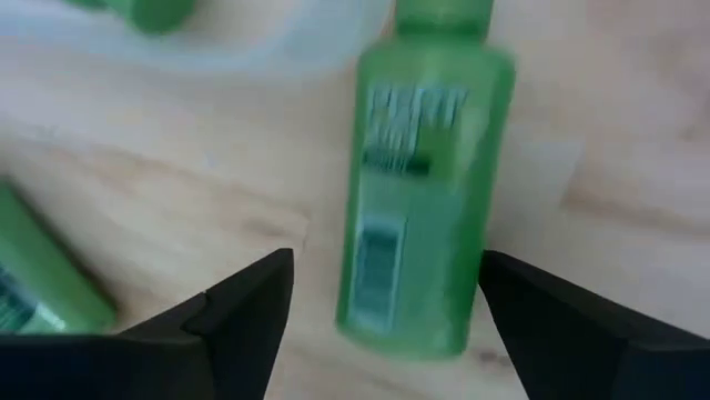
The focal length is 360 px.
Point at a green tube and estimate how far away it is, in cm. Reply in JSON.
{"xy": [427, 200], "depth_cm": 8.1}
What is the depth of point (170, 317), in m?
0.066
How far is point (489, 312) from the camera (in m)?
0.109
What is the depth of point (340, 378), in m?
0.126
